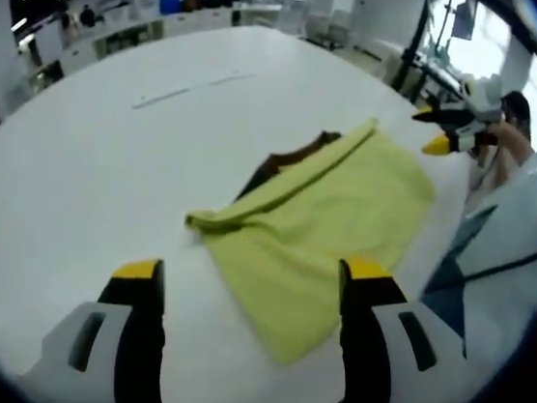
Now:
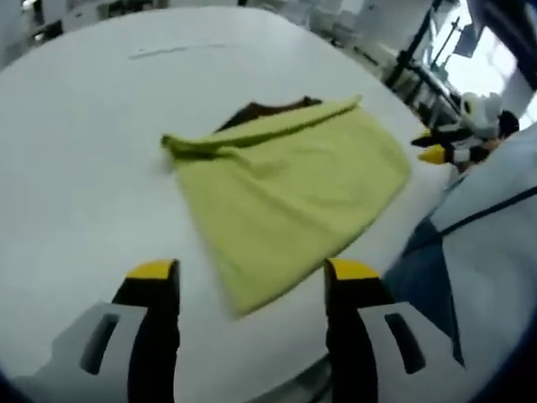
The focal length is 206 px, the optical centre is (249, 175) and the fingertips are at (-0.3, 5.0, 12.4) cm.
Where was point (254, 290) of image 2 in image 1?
[292, 347]
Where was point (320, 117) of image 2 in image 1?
[341, 156]
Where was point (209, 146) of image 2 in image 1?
[234, 219]
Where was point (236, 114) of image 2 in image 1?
[256, 172]
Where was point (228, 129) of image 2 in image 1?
[251, 193]
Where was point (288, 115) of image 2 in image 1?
[308, 161]
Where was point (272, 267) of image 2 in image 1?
[308, 326]
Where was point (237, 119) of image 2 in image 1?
[258, 178]
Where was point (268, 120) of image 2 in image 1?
[289, 172]
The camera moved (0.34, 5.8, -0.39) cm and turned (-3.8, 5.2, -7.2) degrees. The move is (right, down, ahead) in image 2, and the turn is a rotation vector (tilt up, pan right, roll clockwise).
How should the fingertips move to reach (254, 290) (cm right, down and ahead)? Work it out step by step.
Match in image 1: (292, 347)
Lens distortion: too large to triangulate
Depth ≈ 15.5 cm
Right of the camera ≈ 0.4 cm
Down from the camera ≈ 9.8 cm
Offset = (right, down, depth) - fingertips = (0.4, 9.8, 15.5) - (-0.3, 5.0, 12.4) = (0.7, 4.8, 3.1) cm
Between the fingers? no
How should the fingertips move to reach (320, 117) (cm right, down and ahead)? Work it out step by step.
Match in image 1: (341, 156)
Lens distortion: too large to triangulate
Depth ≈ 29.5 cm
Right of the camera ≈ 10.8 cm
Down from the camera ≈ -9.0 cm
Offset = (right, down, depth) - fingertips = (10.8, -9.0, 29.5) - (-0.3, 5.0, 12.4) = (11.1, -14.0, 17.1) cm
Between the fingers? no
